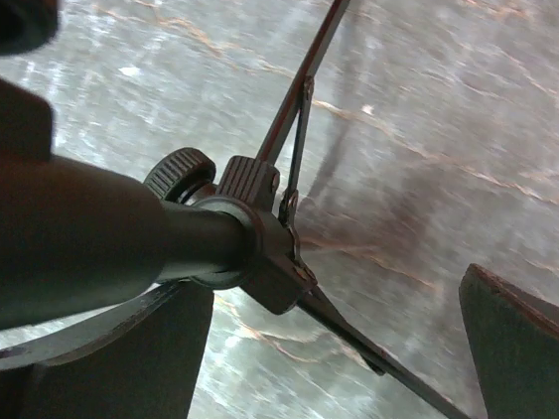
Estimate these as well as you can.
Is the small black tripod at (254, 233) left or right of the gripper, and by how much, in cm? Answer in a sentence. Measured sideways from the fingers, the position of the small black tripod at (254, 233) is 2.1 centimetres to the left.
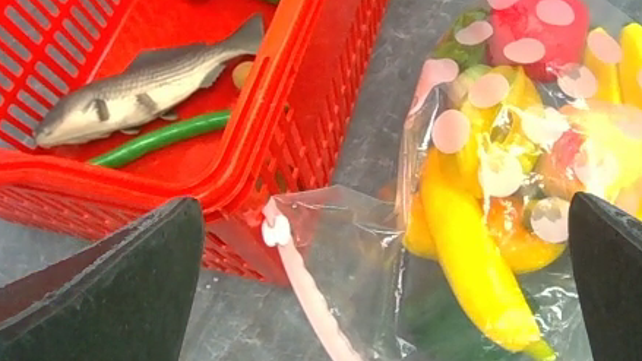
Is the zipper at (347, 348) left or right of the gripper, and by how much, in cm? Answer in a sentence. Measured sideways from the fingers, the position of the zipper at (347, 348) is 2.4 centimetres to the left.
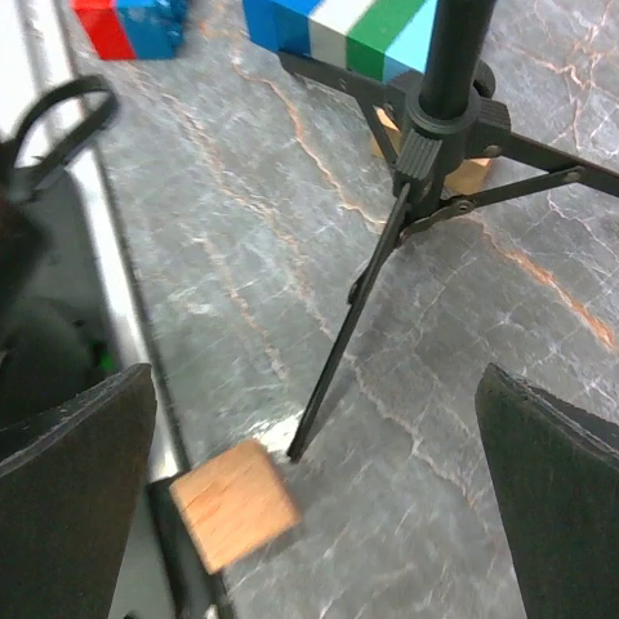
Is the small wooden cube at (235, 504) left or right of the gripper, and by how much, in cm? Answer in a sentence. Measured sideways from the fingers, the position of the small wooden cube at (235, 504) is 2.5 centimetres to the left.
